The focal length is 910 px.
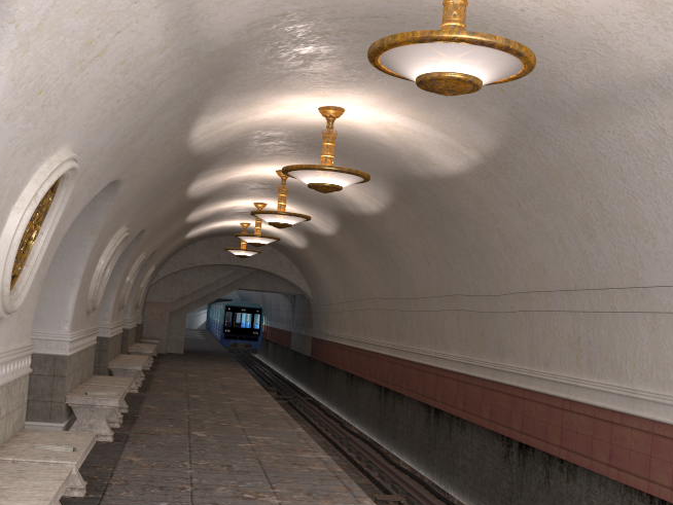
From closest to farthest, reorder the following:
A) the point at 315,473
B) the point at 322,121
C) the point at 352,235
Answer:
the point at 315,473
the point at 322,121
the point at 352,235

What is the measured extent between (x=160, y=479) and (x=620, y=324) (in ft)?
15.4

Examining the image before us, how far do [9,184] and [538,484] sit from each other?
25.7 ft

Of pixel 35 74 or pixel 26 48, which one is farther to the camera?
pixel 35 74

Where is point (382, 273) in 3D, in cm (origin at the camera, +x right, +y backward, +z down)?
(93, -1857, 42)

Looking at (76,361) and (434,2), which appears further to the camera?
(76,361)

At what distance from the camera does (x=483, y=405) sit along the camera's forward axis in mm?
12939

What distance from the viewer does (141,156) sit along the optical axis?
29.8 feet

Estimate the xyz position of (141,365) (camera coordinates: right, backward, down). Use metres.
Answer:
(-3.54, -16.47, 2.06)

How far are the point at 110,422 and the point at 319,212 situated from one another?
818cm

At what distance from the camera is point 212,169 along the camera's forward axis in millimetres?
13564

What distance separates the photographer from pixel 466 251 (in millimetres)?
12893

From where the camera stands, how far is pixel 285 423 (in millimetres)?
13744

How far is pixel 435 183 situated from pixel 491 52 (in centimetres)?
679

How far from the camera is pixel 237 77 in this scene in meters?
8.25

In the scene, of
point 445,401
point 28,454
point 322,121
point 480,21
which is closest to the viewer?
point 28,454

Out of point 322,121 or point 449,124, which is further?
point 322,121

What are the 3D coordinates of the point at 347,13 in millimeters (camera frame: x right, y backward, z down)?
(81, -7030, -1805)

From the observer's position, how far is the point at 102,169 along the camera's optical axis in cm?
789

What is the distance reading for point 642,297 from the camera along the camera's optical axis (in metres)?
8.47

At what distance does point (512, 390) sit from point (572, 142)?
15.1ft

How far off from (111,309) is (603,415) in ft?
32.2

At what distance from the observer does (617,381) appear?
29.7 ft
